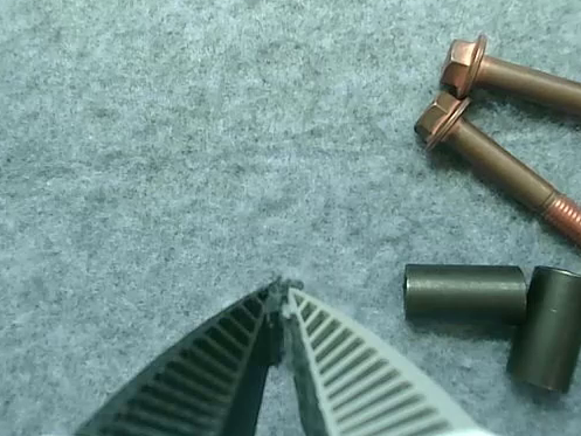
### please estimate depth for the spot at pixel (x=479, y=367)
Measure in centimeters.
16.4

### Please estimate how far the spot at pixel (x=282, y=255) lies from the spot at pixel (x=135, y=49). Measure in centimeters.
9.3

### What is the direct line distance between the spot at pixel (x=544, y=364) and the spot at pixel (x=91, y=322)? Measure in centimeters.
14.6

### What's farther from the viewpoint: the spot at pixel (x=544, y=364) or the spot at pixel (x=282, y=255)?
spot at pixel (x=282, y=255)

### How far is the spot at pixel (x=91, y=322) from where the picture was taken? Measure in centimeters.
18.6

